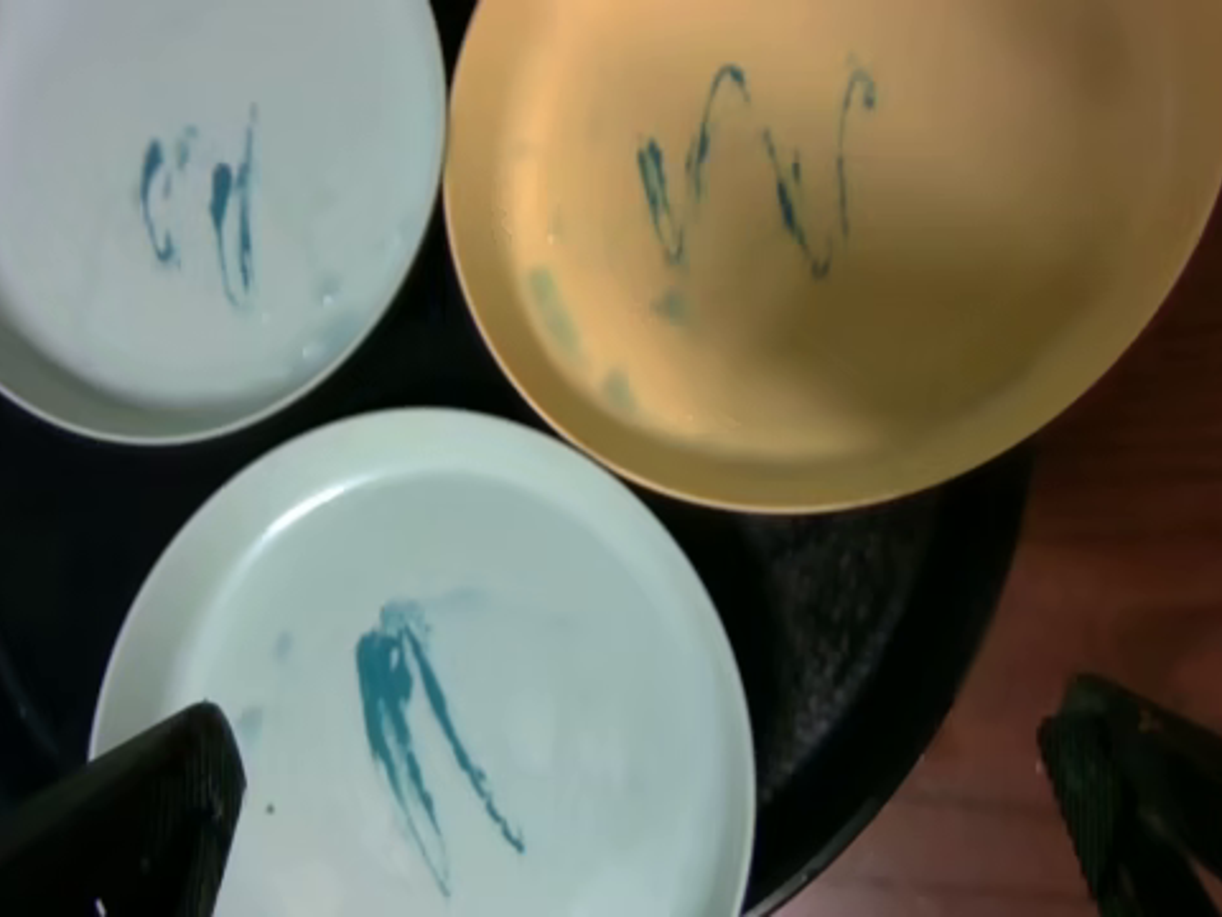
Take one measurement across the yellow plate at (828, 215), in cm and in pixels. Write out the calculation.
Real span ~ 17.5 cm
Edge pixels: (456, 255), (1187, 255)
Span in the image = 1187 - 456 = 731 px
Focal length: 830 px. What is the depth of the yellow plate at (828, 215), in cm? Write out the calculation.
Depth = focal length * real span / span in the image = 830 * 17.5 / 731 = 19.9 cm
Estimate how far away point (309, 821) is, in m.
0.231
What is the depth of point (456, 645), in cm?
22.9
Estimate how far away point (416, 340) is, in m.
0.250
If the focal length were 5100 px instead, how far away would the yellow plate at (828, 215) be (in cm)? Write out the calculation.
Depth = focal length * real span / span in the image = 5100 * 17.5 / 731 = 122.1 cm
